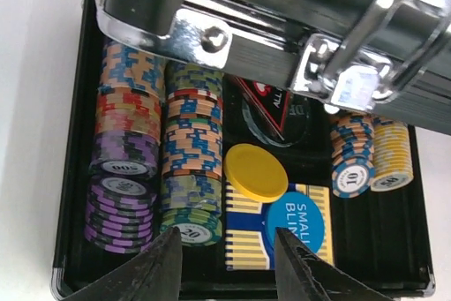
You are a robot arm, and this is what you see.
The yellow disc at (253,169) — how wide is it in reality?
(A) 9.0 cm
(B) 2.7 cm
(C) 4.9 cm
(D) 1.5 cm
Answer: (C)
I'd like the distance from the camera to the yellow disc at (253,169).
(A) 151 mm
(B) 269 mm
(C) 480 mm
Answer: (B)
